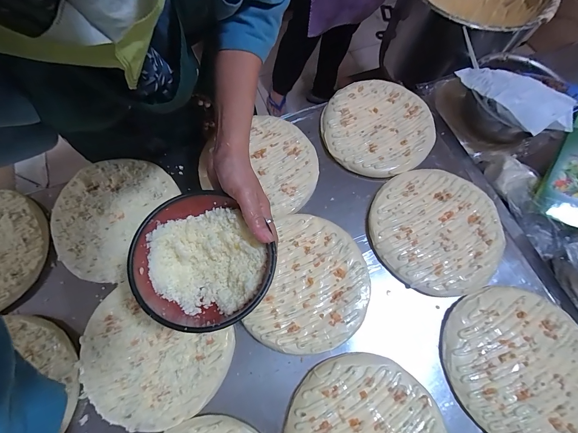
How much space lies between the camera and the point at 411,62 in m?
0.874

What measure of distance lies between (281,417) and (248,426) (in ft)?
0.145

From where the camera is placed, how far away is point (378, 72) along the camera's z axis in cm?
94.6

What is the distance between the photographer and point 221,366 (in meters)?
0.374

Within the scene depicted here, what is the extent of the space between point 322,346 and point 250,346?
0.337 feet

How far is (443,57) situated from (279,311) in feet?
2.788

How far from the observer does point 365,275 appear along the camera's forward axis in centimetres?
42.6

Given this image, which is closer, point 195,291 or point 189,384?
point 195,291

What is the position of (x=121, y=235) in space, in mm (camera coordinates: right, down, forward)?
(-259, 29, 430)

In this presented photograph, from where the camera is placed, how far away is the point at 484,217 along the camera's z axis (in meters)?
0.460

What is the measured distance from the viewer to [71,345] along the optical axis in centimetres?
38.0

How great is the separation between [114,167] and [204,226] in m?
0.260

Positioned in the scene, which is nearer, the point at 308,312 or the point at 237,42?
the point at 237,42

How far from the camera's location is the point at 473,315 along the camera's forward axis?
1.331 ft

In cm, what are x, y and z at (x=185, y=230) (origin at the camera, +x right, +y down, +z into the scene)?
(-11.9, 1.6, 32.0)

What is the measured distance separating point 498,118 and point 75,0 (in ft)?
2.093

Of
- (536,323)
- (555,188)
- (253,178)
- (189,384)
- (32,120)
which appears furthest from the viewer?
(555,188)

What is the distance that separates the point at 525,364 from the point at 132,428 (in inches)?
20.13

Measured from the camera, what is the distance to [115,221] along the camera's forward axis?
1.435ft

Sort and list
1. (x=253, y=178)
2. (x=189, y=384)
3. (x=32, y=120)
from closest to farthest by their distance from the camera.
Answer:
(x=32, y=120) < (x=253, y=178) < (x=189, y=384)

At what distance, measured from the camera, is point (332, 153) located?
0.512 m

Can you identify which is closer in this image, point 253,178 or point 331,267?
point 253,178

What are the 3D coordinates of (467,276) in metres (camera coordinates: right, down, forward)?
(0.263, 0.089, 0.426)
